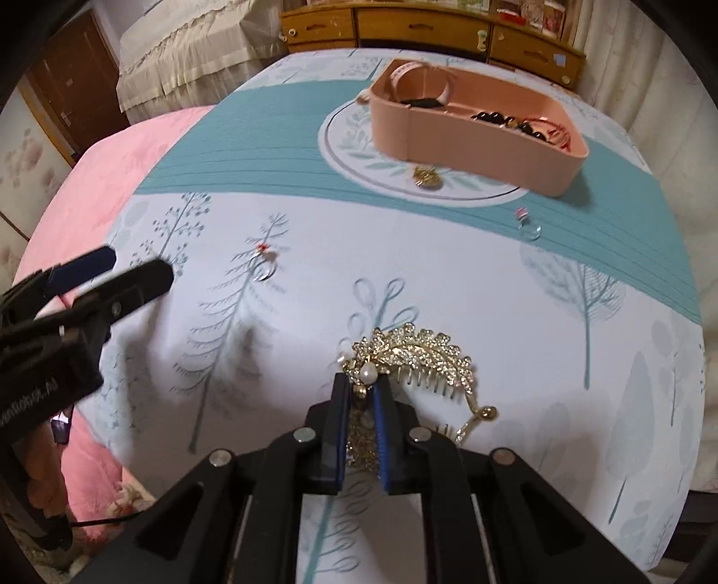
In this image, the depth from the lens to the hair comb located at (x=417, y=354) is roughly 4.9 in.
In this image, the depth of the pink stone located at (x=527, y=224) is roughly 6.2 in.
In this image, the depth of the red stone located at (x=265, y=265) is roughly 6.4 in.
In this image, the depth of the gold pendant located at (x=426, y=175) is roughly 6.8 in.
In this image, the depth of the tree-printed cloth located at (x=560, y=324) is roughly 5.1 in.
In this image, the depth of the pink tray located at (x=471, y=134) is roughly 5.7 in.
